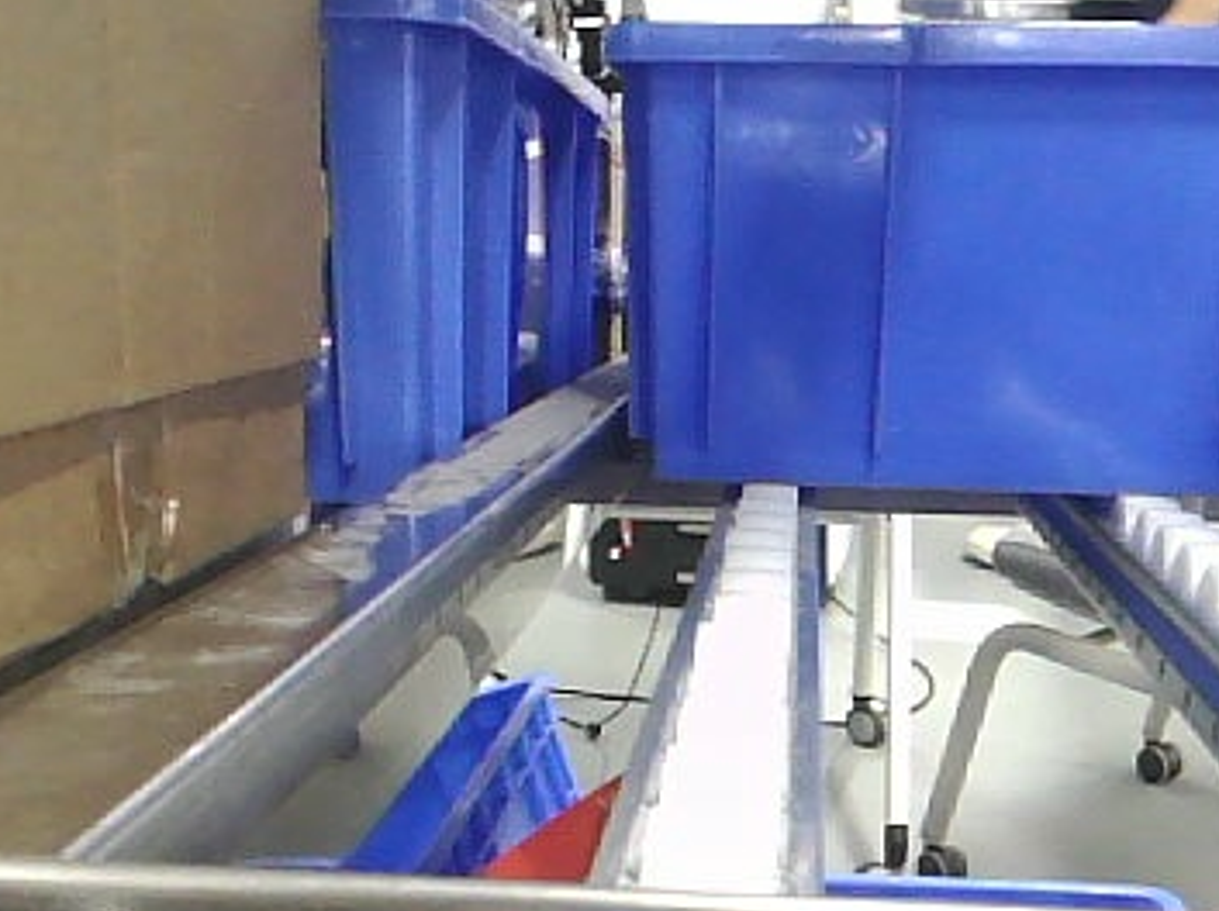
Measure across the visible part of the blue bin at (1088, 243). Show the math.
Actual span ≈ 18.1 cm
Opposite edges: (1086, 492), (1091, 30)
Span in the image = sqrt((1091 - 1086)^2 + (492 - 30)^2) = 462 px
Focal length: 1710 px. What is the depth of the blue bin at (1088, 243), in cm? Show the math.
Distance from the camera = focal length * actual span / span in the image = 1710 * 18.1 / 462 = 67.0 cm
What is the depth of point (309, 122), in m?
0.53
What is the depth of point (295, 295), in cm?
53.1
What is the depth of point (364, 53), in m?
0.55
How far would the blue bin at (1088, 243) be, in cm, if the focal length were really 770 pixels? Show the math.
Distance from the camera = focal length * actual span / span in the image = 770 * 18.1 / 462 = 30.2 cm
